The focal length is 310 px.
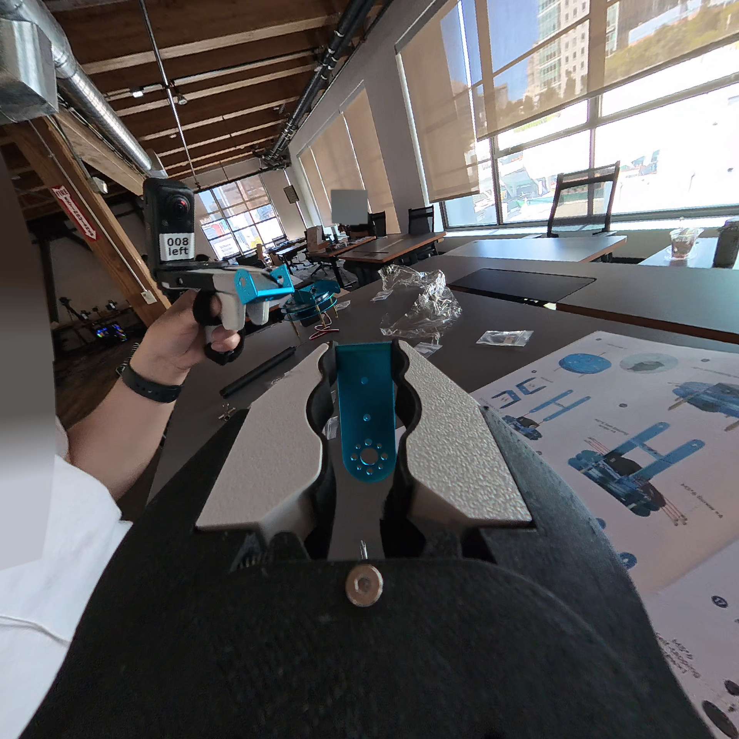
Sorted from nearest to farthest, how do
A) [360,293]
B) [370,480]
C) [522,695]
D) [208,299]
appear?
[522,695] < [370,480] < [208,299] < [360,293]

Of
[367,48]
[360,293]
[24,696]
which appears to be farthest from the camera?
[367,48]

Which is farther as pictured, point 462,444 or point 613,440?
point 613,440

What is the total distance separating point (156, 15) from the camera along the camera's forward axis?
3.044 m

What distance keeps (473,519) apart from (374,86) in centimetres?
641.0

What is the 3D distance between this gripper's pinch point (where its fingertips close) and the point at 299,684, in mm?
125

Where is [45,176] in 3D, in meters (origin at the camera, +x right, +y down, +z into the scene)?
(-2.722, -1.622, 2.606)

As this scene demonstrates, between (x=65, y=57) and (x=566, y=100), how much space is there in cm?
419.4

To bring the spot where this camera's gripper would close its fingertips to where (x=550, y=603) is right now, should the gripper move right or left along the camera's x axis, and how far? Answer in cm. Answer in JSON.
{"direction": "right", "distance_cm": 3.0}

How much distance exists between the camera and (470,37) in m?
3.397

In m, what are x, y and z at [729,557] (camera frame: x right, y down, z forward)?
(0.190, 0.099, 0.163)

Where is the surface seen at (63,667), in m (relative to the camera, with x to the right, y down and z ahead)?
(-0.045, 0.044, 0.045)

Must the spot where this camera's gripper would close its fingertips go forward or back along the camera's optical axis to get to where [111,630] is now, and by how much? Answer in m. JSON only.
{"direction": "back", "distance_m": 0.105}

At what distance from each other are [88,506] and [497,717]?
357mm

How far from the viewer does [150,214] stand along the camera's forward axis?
32.0 centimetres

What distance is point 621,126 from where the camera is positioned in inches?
108.23

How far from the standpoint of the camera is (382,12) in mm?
3649

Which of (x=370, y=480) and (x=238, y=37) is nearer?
(x=370, y=480)

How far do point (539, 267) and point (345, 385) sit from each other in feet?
2.001

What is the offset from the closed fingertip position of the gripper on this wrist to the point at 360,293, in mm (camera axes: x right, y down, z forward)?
(-23, -192, 679)

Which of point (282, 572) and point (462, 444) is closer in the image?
point (282, 572)

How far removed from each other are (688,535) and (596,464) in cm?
5.5

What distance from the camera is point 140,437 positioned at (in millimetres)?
368

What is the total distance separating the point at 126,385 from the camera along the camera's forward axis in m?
0.349

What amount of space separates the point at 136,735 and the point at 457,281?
28.18 inches

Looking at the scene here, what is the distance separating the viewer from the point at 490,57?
333.4cm

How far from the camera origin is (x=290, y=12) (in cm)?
344.5
